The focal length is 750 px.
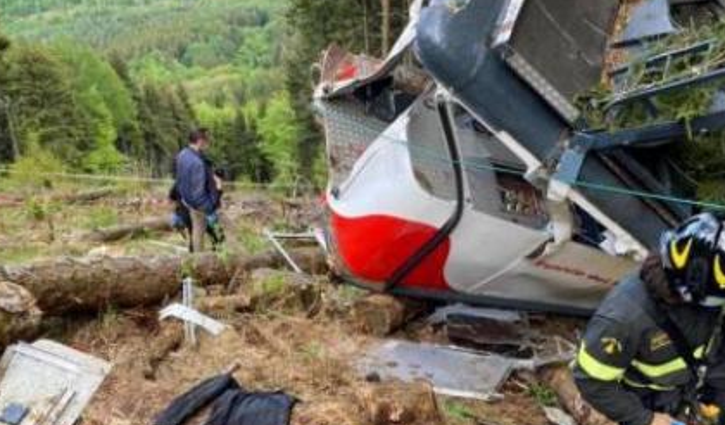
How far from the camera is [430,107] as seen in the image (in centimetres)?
511

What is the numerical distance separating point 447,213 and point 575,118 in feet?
3.86

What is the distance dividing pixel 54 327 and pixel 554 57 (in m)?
3.54

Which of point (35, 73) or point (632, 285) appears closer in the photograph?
point (632, 285)

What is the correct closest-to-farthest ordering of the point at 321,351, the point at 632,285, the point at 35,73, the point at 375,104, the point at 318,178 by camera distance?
the point at 632,285 < the point at 321,351 < the point at 375,104 < the point at 318,178 < the point at 35,73

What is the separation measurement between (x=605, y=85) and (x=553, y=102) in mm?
400

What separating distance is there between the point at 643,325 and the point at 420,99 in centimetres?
289

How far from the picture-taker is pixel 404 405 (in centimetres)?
374

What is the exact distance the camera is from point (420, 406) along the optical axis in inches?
149

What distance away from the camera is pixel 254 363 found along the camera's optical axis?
4.35 m

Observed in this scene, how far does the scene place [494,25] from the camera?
3638 millimetres

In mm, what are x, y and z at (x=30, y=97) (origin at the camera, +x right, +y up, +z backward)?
(-19696, 6827, -46194)

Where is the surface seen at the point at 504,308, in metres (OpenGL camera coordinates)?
(0.97, -0.65, -4.99)

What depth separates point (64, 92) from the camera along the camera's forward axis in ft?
165

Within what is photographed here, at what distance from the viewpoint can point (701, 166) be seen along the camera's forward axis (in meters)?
3.59

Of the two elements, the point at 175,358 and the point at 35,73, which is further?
the point at 35,73

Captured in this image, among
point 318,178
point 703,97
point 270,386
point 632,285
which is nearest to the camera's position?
point 632,285

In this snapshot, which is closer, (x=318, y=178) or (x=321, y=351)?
(x=321, y=351)

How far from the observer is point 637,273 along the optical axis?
2.50m

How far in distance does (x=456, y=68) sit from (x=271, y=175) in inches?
2044

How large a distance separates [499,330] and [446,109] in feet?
5.03

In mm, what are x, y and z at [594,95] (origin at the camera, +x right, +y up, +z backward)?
(1163, 583, -3667)

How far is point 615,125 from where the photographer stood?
348 cm
